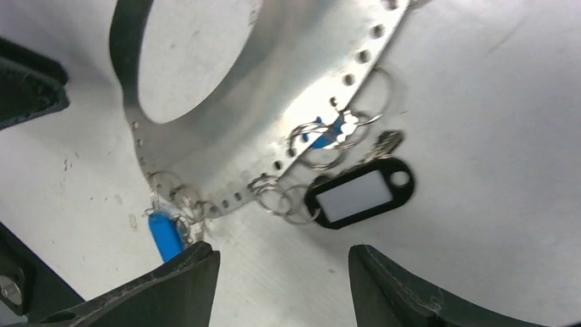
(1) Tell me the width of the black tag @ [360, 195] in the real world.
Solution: 2.2 cm or so.
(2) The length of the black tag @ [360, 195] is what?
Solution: Estimated 4.8 cm.
